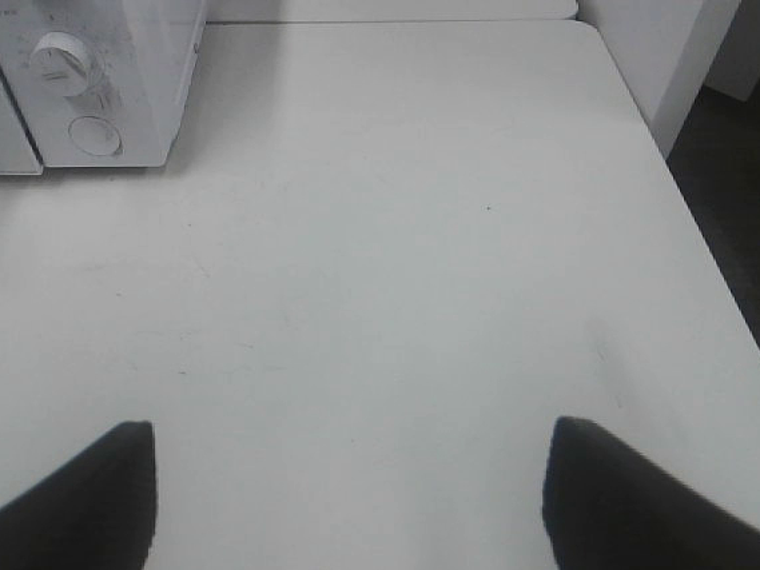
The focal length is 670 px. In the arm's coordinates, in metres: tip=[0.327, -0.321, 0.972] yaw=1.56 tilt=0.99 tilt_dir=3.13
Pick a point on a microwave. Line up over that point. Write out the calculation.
Microwave: pixel (124, 80)
Going straight down, the gripper lands: below the picture
Gap right in the picture: about -0.146 m
Gap up in the picture: about 0.339 m
Picture right, in the arm's axes = (cos(yaw), sin(yaw)) = (cos(1.56), sin(1.56)) = (0.011, 1.000)
Picture up, in the arm's axes = (-sin(yaw), cos(yaw)) = (-1.000, 0.011)
Move = gap right * picture right + gap up * picture up = -0.146 * (0.011, 1.000) + 0.339 * (-1.000, 0.011) = (-0.341, -0.142) m
Goal = tip + move = (0.327, -0.321) + (-0.341, -0.142) = (-0.014, -0.463) m
Distance to move = sqrt((-0.341)^2 + (-0.142)^2) = 0.369 m
Lined up before the move (within 0.02 m)? 0.369 >= 0.02, so no
